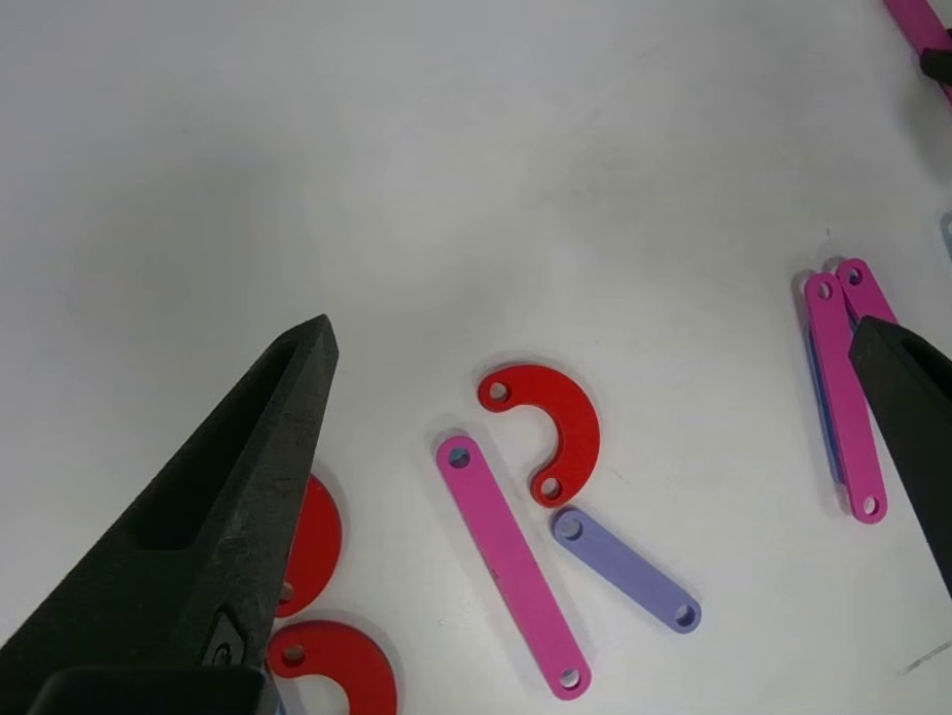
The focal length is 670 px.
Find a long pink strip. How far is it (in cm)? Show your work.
Location: (825, 302)
Edge pixels: (819, 274), (870, 523)
Apparent span = sqrt((870 - 819)^2 + (523 - 274)^2) = 254 px
True span: about 12.9 cm
Depth = focal length * true span / apparent span = 670 * 12.9 / 254 = 34.0 cm
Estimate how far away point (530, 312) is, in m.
0.316
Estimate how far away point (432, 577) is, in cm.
30.0
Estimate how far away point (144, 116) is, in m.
0.287
